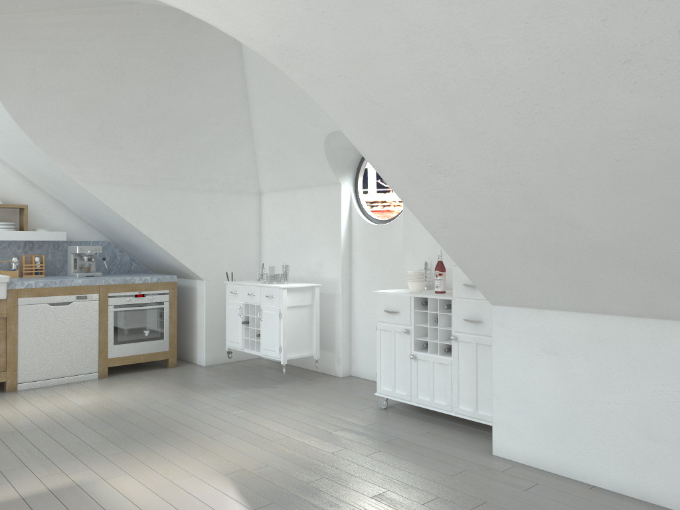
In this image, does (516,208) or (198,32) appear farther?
(198,32)

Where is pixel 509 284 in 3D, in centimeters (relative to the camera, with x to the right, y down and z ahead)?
(94, 26, 328)

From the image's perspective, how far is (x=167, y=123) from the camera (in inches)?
211

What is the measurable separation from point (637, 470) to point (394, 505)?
1.23 m

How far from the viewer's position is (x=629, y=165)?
2.13m

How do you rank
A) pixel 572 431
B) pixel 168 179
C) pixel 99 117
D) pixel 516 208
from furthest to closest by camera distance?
pixel 168 179 > pixel 99 117 > pixel 572 431 > pixel 516 208

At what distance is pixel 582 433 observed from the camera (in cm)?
316

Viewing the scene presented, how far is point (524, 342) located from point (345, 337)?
2542 mm

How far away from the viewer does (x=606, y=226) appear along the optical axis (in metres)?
2.48

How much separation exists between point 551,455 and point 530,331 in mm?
692

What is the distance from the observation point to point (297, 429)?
4079 mm

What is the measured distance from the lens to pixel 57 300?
542 cm

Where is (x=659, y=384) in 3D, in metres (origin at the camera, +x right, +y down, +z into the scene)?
(1.56, 0.72, 2.88)

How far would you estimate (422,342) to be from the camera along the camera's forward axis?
14.4ft

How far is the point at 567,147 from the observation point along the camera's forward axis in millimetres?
2203

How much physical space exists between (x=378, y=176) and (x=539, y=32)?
41131 mm

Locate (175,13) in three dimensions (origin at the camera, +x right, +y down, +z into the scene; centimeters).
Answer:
(-120, -163, 429)

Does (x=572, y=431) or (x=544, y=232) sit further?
(x=572, y=431)

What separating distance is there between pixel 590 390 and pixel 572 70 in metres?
1.92

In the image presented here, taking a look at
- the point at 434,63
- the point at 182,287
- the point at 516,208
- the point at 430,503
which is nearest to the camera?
the point at 434,63

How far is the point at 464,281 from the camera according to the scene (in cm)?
398

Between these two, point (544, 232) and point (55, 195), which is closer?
point (544, 232)

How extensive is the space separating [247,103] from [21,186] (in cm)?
261
